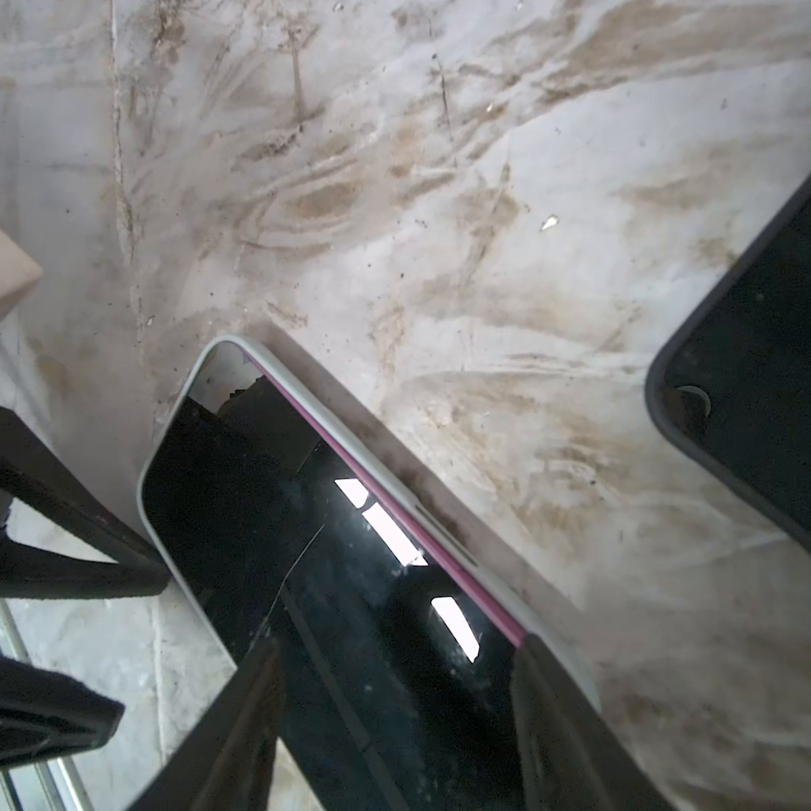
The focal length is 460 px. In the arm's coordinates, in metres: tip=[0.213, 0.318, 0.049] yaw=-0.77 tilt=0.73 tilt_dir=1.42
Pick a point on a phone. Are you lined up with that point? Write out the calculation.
Phone: at (302, 547)
Going straight down, the gripper lands at: (436, 625)
Error right in the image ≈ -0.042 m
Error up in the image ≈ 0.014 m
Image right, in the arm's axes = (cos(yaw), sin(yaw)) = (cos(-0.77), sin(-0.77)) = (0.718, -0.696)
Image up, in the arm's axes = (-sin(yaw), cos(yaw)) = (0.696, 0.718)
Move = error right × image right + error up × image up = -0.042 × (0.718, -0.696) + 0.014 × (0.696, 0.718) = (-0.020, 0.039) m
New position = tip + move = (0.213, 0.318) + (-0.020, 0.039) = (0.193, 0.357) m
Distance to move = √((-0.020)² + 0.039²) = 0.044 m
Lined up (within 0.02 m)? 0.044 ≥ 0.02, so no
